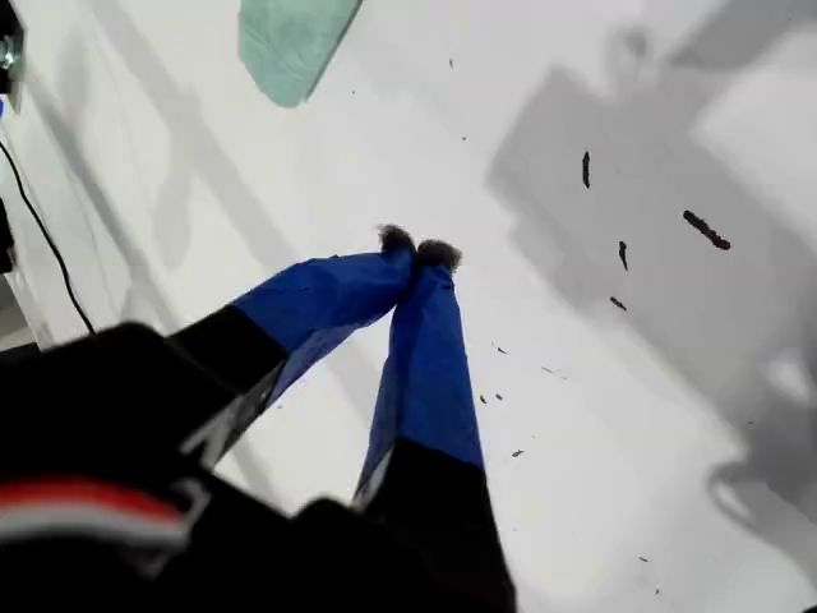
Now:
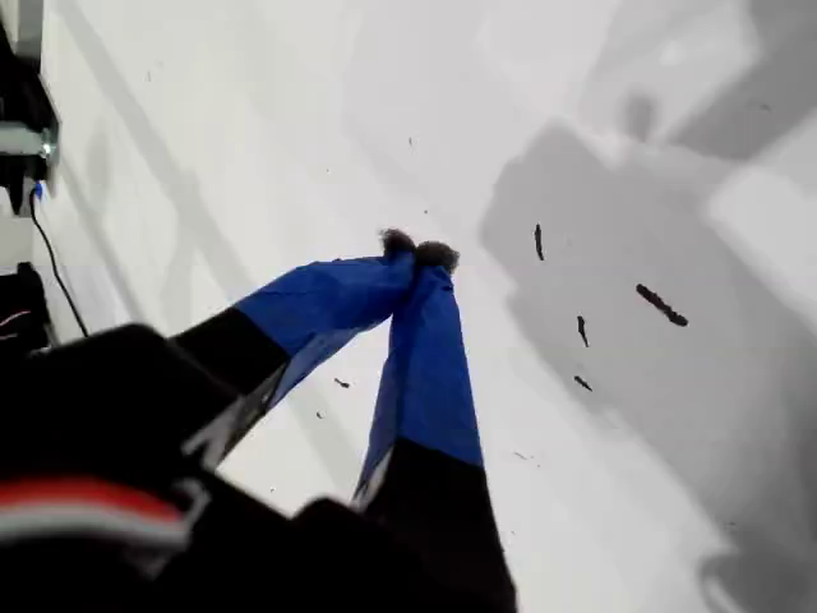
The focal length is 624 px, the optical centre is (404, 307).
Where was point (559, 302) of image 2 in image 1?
[601, 228]
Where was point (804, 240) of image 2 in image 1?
out of view
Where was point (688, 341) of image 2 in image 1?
[728, 265]
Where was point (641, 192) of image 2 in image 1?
[694, 123]
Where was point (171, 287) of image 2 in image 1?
[164, 210]
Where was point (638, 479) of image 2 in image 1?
[666, 390]
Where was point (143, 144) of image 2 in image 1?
[131, 57]
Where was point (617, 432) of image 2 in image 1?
[648, 348]
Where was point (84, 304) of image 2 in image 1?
[56, 224]
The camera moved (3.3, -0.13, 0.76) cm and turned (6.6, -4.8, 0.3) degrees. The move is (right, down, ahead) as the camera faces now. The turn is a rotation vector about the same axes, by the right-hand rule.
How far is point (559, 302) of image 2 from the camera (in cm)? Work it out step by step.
Same point in image 1: (601, 228)
Lens distortion: small
Corrected for the turn = (601, 228) rotated by (-6.6, 4.8, -0.3) degrees = (658, 298)
Disparity in x = 658 - 559 = 99 px
Pixels from centre = 658 - 404 = 254 px
Depth = (focal length * move right - pixels from centre * move ahead) / disparity = (624 * 3.3 - 254 * 0.76) / 99 = (2059.2 - 193.04) / 99 = 1866.16 / 99 = 18.9 cm
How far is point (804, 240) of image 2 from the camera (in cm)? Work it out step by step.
Same point in image 1: out of view, so can't triangulate
Depth by eye ≈ 14.4 cm
